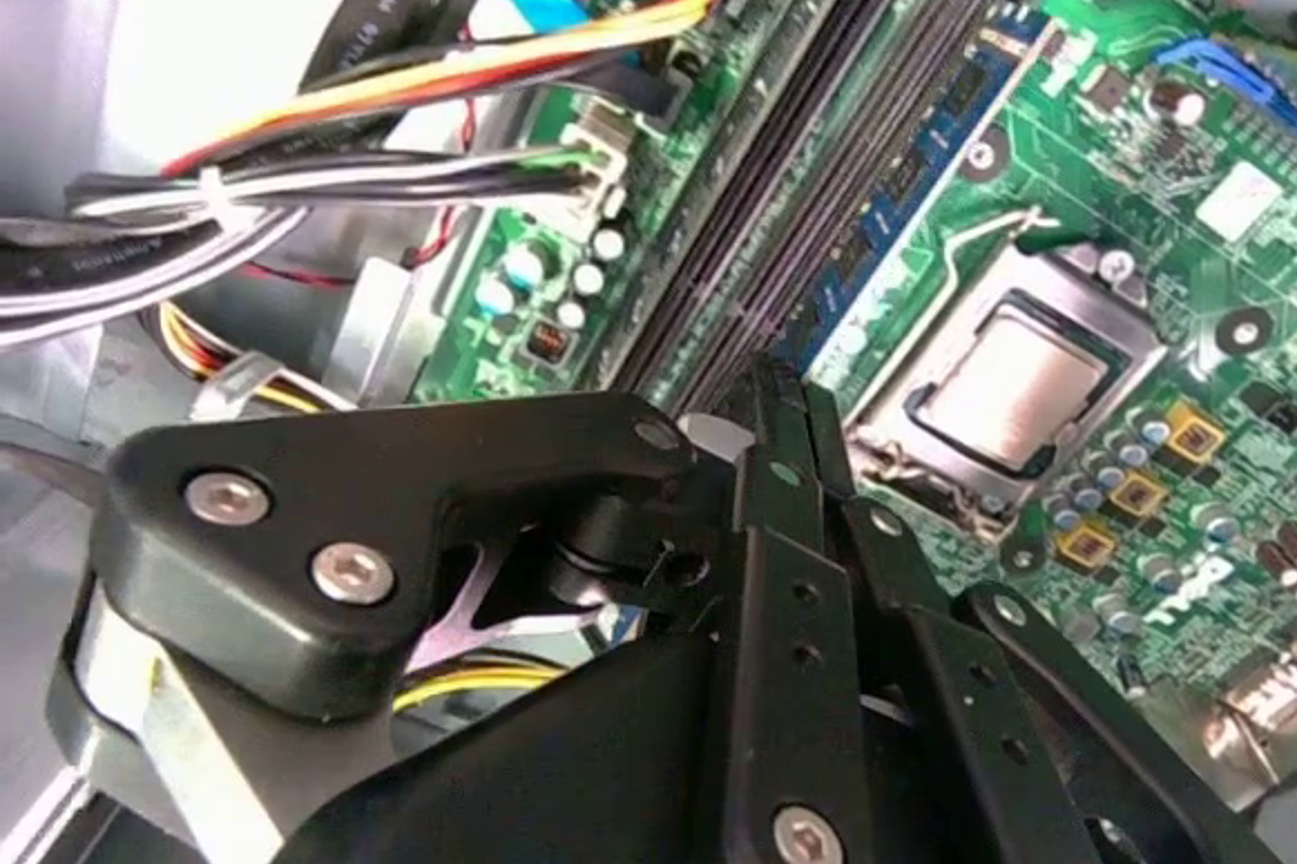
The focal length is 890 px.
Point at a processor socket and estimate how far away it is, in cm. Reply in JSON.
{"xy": [1019, 362], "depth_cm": 19.6}
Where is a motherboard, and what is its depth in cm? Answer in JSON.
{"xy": [1083, 233], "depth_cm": 18.5}
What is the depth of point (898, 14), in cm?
16.2
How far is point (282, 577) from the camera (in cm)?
7.1
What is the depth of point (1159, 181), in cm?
17.9
